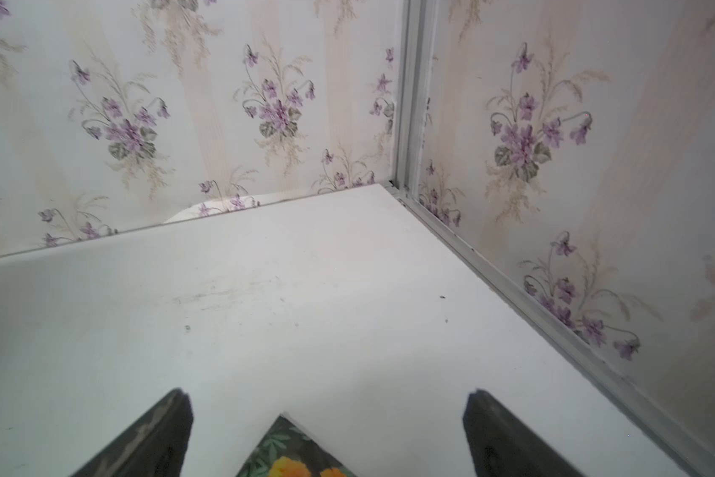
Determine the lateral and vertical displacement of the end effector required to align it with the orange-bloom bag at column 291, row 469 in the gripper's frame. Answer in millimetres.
Left 18 millimetres; down 105 millimetres

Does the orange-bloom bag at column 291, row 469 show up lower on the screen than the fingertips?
Yes

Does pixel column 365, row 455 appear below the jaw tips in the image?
Yes

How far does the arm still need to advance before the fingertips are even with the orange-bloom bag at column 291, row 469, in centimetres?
3.5 centimetres

